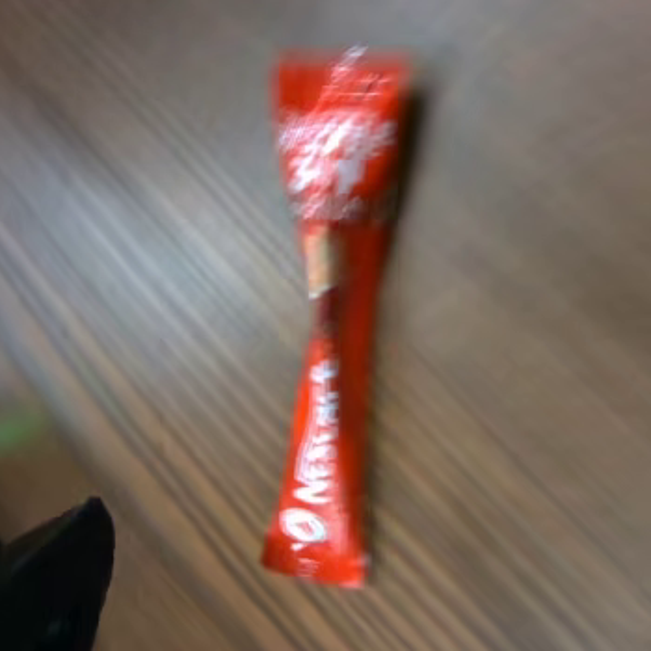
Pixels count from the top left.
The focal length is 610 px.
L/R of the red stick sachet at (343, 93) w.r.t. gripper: left
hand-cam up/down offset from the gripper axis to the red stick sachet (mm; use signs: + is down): -59
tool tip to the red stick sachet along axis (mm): 85
